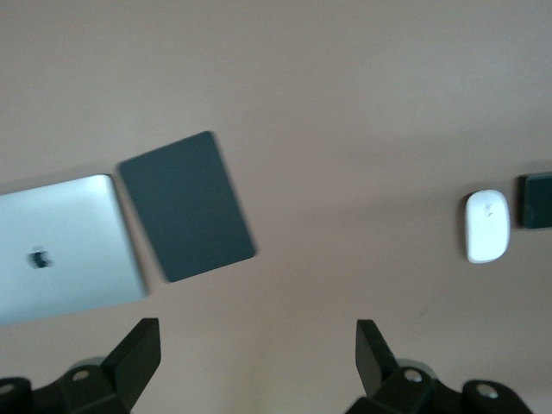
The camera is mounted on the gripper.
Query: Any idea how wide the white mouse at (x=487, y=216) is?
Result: 64mm
